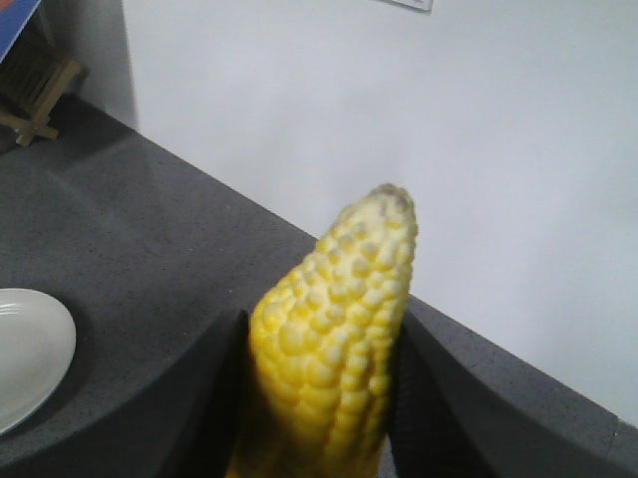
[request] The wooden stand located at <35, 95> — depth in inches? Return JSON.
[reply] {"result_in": 35.8}
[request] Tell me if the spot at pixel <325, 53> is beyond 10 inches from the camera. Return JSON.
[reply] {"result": true}
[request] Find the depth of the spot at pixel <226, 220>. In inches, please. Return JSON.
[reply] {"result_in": 30.5}
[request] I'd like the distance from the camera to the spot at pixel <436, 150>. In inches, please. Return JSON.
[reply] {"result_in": 21.4}
